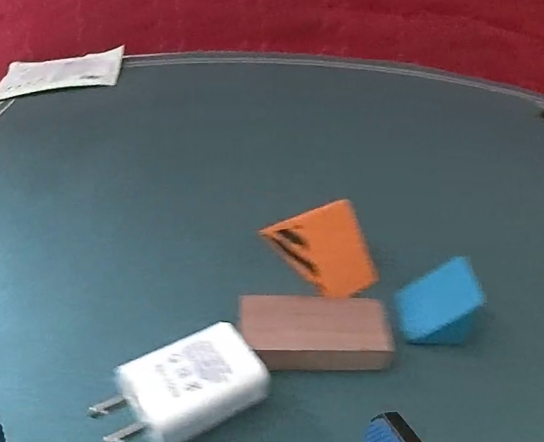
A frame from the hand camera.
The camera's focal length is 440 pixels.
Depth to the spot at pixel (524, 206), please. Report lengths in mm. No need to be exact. The spot at pixel (524, 206) sits about 286 mm away.
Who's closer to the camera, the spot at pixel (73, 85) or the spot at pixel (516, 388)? I'd say the spot at pixel (516, 388).
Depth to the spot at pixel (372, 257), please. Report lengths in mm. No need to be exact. Around 225 mm.
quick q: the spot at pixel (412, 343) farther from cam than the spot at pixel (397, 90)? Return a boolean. False
